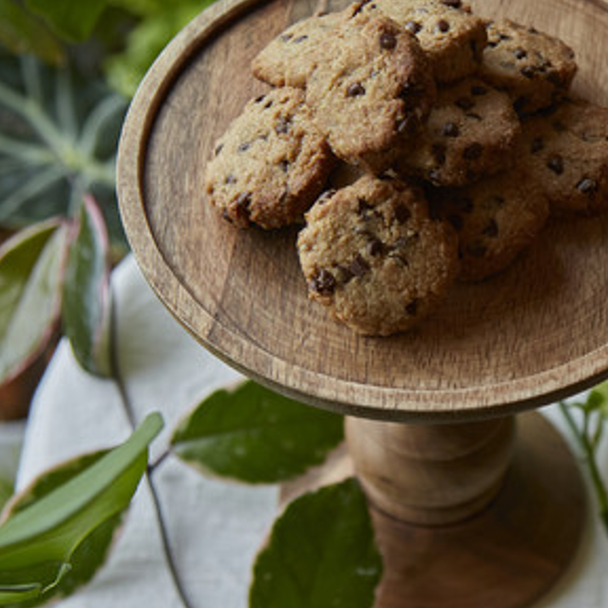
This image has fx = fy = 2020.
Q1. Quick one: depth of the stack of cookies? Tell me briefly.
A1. Roughly 857 mm.

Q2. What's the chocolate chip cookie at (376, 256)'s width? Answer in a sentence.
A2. It measures about 65 mm.

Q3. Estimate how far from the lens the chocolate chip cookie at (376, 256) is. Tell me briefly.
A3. Maybe 832 mm.

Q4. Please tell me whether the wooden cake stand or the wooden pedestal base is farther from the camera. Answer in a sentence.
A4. The wooden pedestal base is the more distant one.

